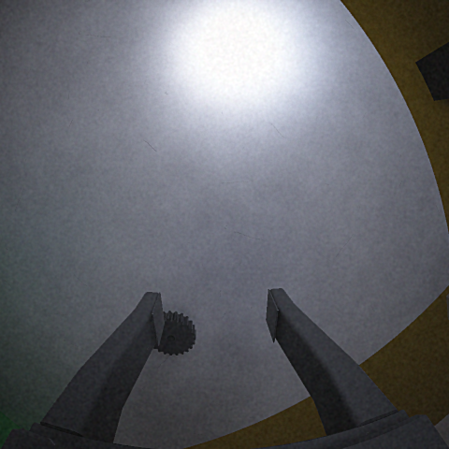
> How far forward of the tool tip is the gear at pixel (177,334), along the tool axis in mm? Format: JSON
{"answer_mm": 84}
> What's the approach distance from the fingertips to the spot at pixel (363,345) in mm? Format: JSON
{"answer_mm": 106}
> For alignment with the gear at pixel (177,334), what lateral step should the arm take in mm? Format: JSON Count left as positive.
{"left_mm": 38}
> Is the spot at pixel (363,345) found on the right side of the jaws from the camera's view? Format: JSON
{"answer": true}
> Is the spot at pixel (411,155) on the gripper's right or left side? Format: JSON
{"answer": "right"}
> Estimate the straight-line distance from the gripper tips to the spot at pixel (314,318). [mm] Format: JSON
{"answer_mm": 180}
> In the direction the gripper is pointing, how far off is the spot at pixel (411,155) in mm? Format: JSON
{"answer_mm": 107}
